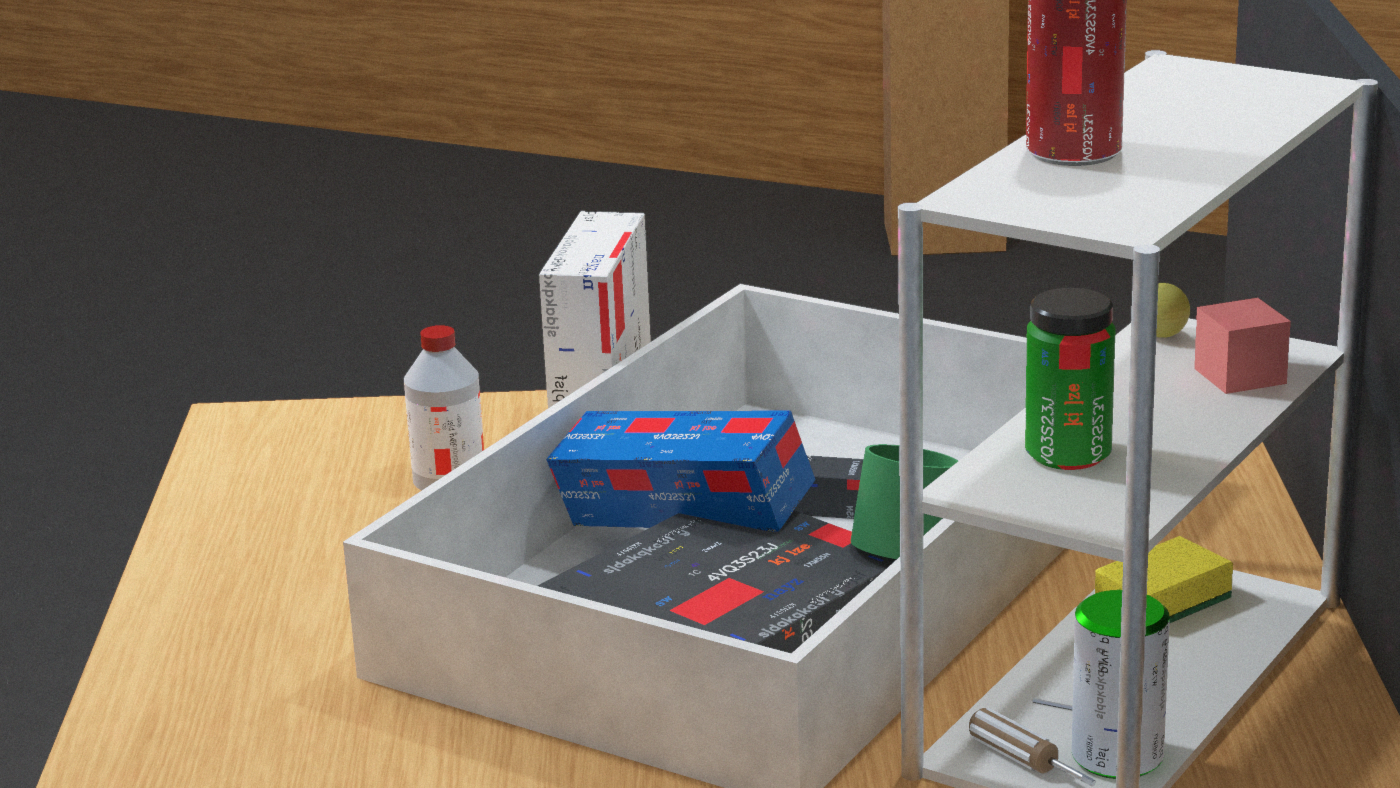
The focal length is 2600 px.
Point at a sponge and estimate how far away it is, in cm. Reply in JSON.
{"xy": [1178, 577], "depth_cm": 206.0}
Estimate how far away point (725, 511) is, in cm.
212.0
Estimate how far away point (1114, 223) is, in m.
1.67
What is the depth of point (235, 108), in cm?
621.2
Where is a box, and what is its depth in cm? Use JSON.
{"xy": [682, 468], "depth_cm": 211.4}
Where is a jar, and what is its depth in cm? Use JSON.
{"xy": [1070, 378], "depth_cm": 179.5}
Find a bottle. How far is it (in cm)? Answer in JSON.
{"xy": [441, 408], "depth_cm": 230.7}
